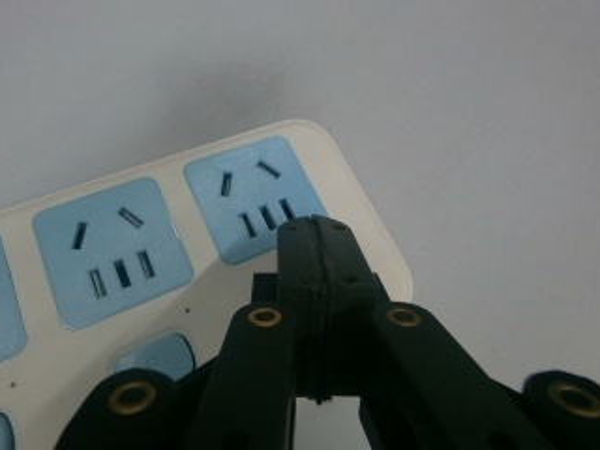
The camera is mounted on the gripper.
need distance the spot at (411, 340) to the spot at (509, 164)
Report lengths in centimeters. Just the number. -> 14.5
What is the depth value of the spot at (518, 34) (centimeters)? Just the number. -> 21.9
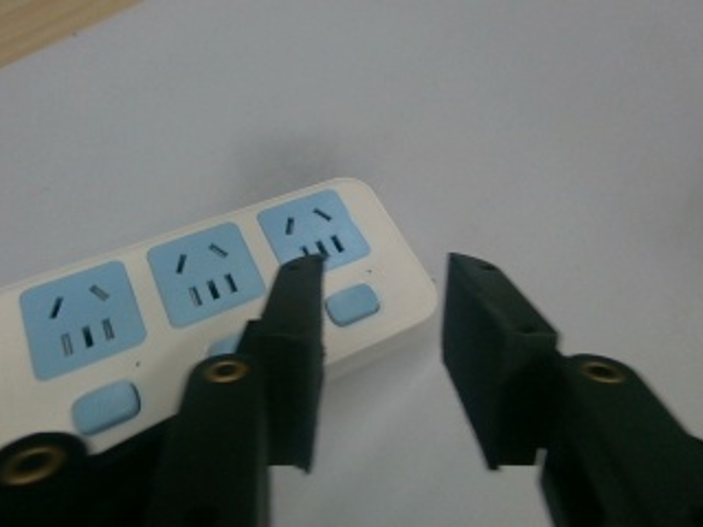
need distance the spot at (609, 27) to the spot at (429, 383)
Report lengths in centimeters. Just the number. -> 29.4
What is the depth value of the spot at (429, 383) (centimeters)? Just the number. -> 19.0
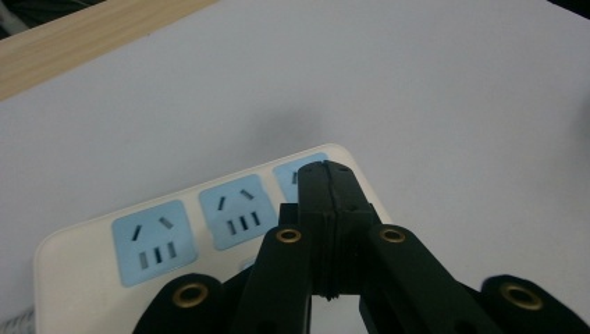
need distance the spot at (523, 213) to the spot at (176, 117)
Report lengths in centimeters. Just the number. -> 25.8
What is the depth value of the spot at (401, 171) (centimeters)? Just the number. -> 21.8
